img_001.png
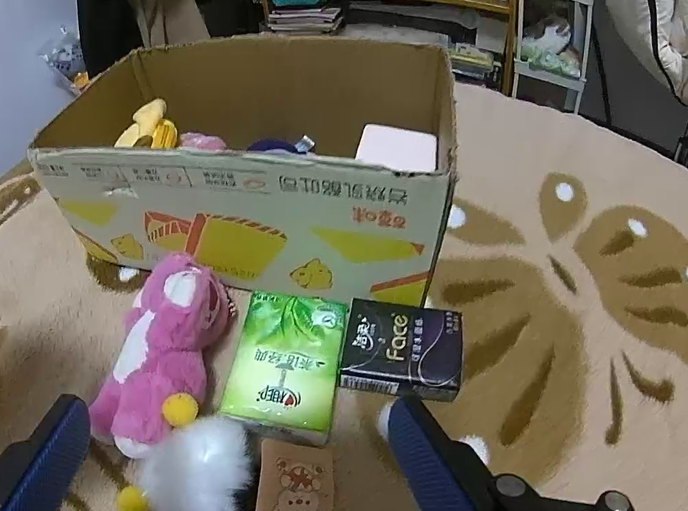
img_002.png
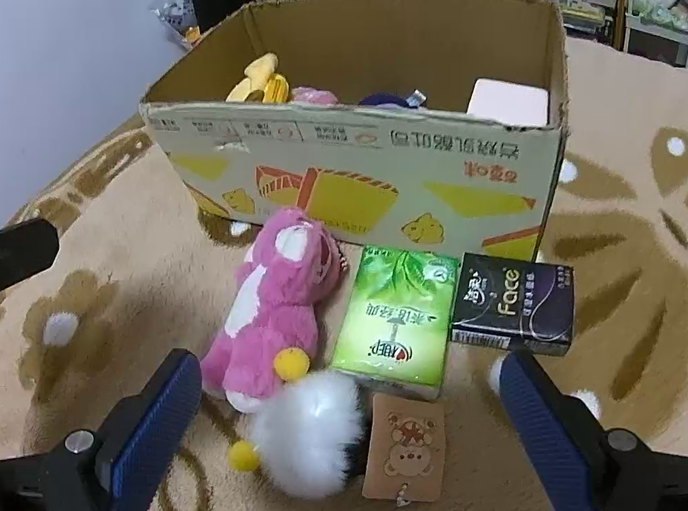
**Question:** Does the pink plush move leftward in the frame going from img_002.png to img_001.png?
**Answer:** Yes.

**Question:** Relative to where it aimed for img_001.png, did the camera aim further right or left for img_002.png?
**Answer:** Left.

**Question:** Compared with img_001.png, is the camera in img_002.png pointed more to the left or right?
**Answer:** Left.

